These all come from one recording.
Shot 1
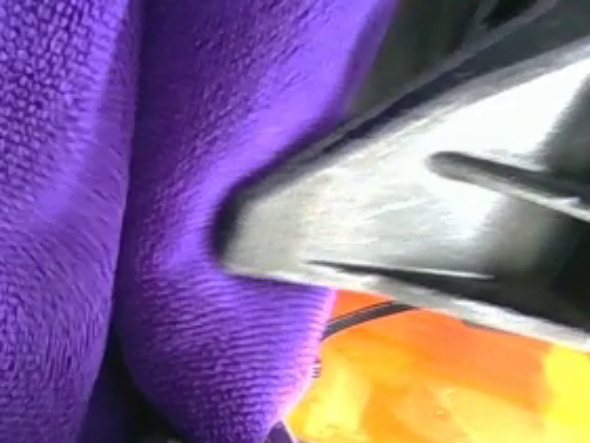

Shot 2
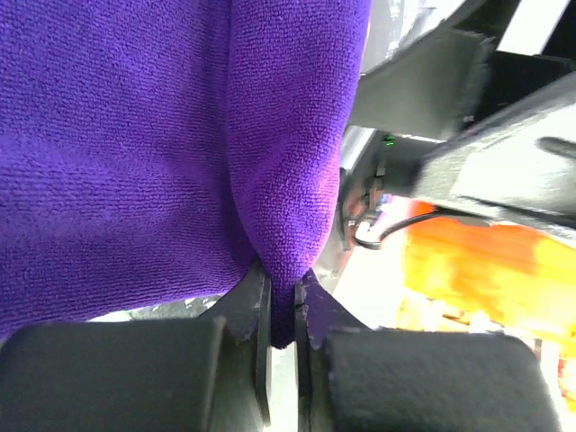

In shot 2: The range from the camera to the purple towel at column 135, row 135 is 0.112 metres.
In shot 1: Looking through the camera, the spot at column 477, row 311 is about 0.147 metres away.
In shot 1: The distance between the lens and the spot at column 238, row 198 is 0.122 metres.
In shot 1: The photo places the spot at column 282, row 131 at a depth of 0.124 metres.
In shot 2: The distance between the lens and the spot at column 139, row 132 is 0.113 metres.
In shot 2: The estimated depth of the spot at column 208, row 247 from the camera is 0.140 metres.
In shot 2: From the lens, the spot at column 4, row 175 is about 0.081 metres away.
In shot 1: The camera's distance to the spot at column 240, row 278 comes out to 0.128 metres.
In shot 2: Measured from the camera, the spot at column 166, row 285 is 0.127 metres away.
